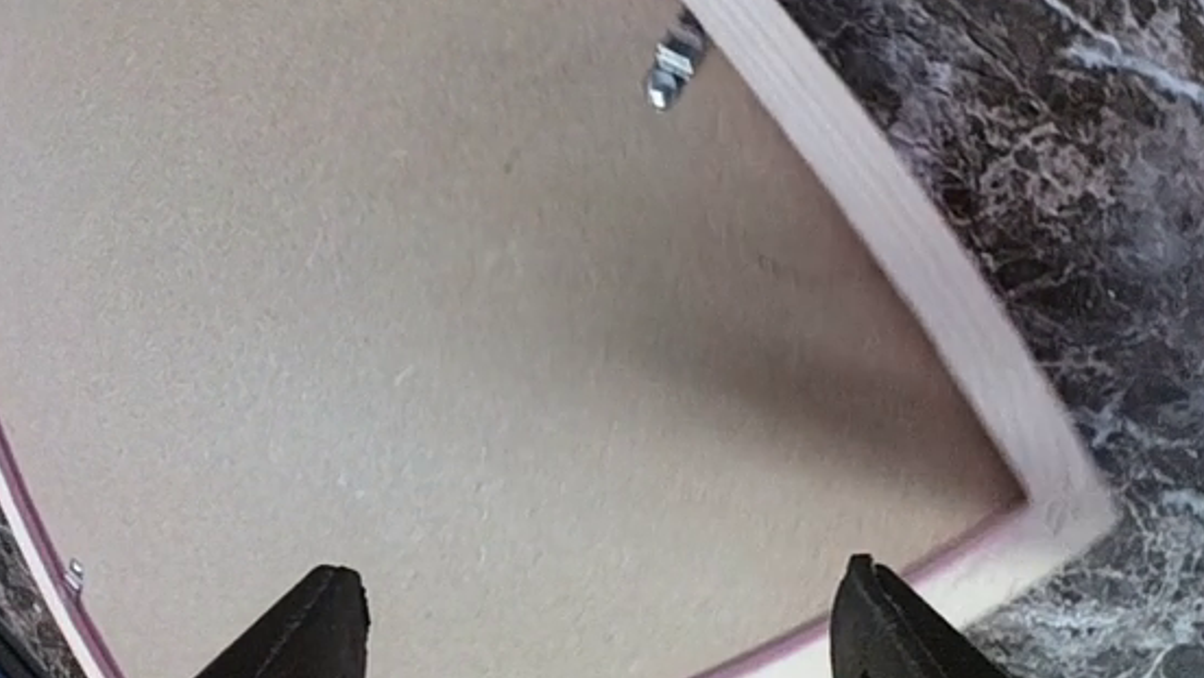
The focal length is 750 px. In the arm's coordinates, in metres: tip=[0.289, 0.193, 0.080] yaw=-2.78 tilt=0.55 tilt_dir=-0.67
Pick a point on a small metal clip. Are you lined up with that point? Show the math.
Small metal clip: pixel (683, 49)
Spot straight below the gripper: (687, 480)
Offset right in the picture ≈ -0.001 m
Offset up in the picture ≈ 0.091 m
Picture right, in the arm's axes = (cos(yaw), sin(yaw)) = (cos(-2.78), sin(-2.78)) = (-0.935, -0.354)
Picture up, in the arm's axes = (-sin(yaw), cos(yaw)) = (0.354, -0.935)
Move = offset right × picture right + offset up × picture up = -0.001 × (-0.935, -0.354) + 0.091 × (0.354, -0.935) = (0.033, -0.085) m
New position = tip + move = (0.289, 0.193) + (0.033, -0.085) = (0.322, 0.108) m
Distance to move = √(0.033² + (-0.085)²) = 0.091 m
Lined up (within 0.02 m)? 0.091 ≥ 0.02, so no
